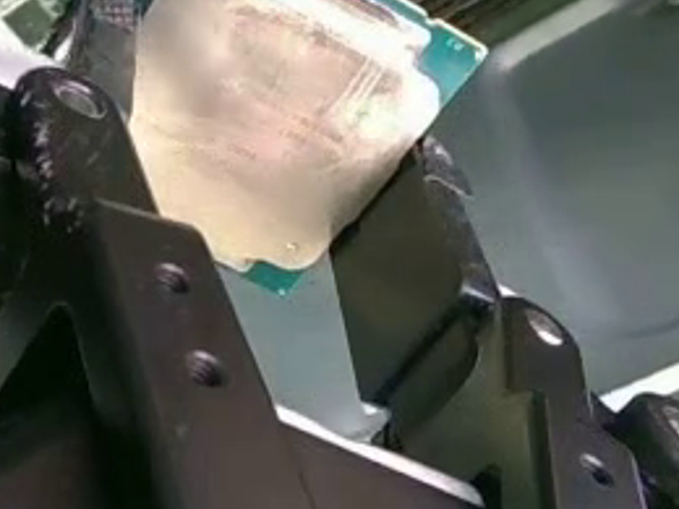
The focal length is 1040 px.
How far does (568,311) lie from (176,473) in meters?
0.190

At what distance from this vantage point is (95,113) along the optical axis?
0.357ft

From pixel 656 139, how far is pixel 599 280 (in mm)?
47

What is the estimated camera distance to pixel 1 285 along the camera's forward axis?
0.105m

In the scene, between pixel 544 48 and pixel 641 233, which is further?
pixel 544 48

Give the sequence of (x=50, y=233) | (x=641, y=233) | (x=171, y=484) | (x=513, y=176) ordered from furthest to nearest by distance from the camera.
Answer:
(x=513, y=176), (x=641, y=233), (x=50, y=233), (x=171, y=484)

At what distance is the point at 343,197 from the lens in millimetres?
151

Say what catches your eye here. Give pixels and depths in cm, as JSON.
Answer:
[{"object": "cpu", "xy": [285, 113], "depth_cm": 14.2}]

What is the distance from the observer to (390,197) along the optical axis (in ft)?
0.491

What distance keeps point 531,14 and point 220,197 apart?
7.88 inches

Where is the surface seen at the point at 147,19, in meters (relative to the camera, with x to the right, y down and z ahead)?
(-0.025, -0.031, 0.132)

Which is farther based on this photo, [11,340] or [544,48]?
[544,48]

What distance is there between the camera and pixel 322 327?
0.293 m

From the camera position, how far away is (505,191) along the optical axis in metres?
0.289

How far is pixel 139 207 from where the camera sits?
0.319 feet

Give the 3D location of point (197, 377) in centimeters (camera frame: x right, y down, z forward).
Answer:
(-1.1, 0.9, 8.0)

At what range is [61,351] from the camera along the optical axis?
89 mm

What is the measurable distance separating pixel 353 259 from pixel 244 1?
0.137 ft
